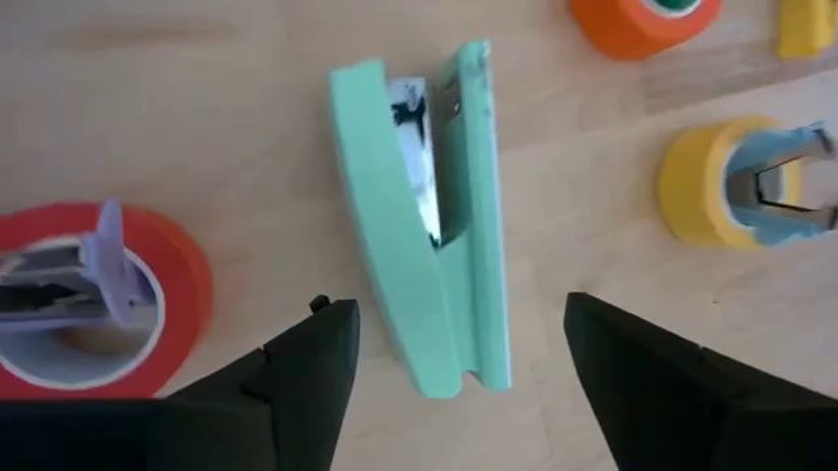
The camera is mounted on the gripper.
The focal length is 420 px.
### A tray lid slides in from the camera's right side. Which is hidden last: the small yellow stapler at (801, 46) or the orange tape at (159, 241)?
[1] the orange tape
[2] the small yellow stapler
1

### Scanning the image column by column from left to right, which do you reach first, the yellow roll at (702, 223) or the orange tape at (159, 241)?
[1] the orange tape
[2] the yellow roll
1

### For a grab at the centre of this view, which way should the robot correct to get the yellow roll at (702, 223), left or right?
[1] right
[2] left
1

